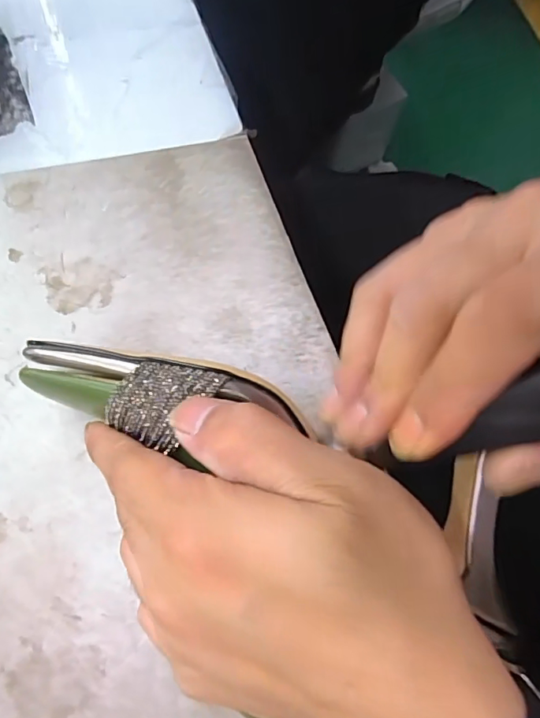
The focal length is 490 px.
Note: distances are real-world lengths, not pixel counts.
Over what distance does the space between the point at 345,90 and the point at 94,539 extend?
2.382 feet

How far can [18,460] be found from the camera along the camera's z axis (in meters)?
0.233

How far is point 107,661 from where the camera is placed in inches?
8.22

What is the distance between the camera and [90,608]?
216 millimetres

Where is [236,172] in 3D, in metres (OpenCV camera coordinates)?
(-0.024, -0.110, 0.308)

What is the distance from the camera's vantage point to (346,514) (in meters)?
0.132

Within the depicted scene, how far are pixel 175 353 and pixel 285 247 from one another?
0.301ft

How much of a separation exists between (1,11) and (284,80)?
45.6 centimetres

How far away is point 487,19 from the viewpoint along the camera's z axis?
1.425 m

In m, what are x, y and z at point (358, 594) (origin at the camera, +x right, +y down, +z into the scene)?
(0.022, 0.062, 0.125)

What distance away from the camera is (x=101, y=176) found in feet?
0.970

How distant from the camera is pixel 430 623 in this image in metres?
0.133

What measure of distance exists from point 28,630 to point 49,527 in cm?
4.7

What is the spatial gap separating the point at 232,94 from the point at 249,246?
0.382 feet

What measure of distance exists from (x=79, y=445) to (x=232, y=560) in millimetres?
144

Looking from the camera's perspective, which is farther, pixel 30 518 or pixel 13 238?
pixel 13 238

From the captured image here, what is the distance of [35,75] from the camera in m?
0.316

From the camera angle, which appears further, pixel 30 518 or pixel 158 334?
pixel 158 334

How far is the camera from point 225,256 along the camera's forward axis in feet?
0.940

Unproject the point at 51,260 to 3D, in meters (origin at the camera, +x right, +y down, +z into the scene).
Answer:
(-0.128, -0.054, 0.275)
